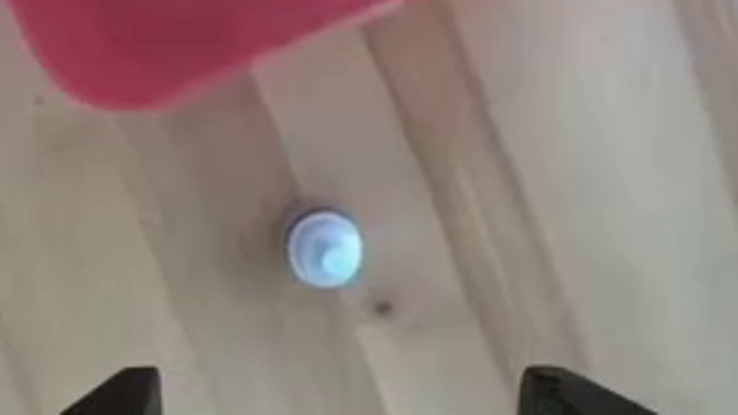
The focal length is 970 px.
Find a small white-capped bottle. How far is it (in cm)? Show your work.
Location: (330, 252)
Endpoints: (324, 207), (324, 288)
Apparent size = 288 − 207 = 81 px
Real size ≈ 2.0 cm
Distance from the camera = focal length × real size / apparent size = 970 × 2.0 / 81 = 24.0 cm
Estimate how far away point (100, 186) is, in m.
0.261
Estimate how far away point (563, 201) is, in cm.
27.0
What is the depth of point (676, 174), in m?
0.271
